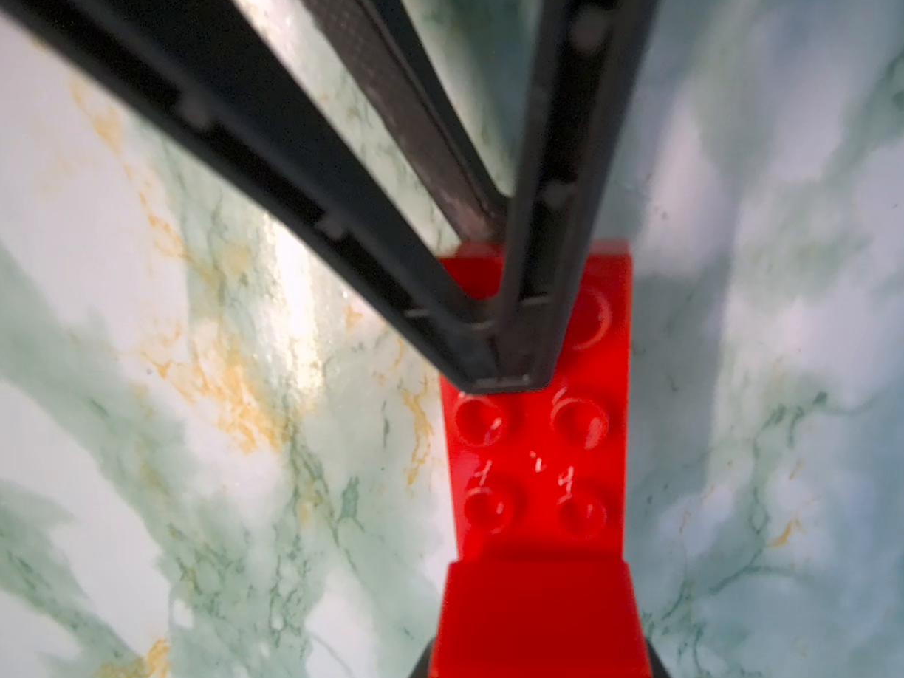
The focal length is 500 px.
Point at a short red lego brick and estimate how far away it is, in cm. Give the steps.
Location: (536, 450)
Edges: (443, 398), (626, 402)
Size in the image = √((626 − 443)² + (402 − 398)²) = 183 px
True size ≈ 2.9 cm
Distance from the camera = focal length × true size ÷ size in the image = 500 × 2.9 ÷ 183 = 7.9 cm
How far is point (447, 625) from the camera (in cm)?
7.7
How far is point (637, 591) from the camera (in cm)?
14.2
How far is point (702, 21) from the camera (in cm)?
9.6
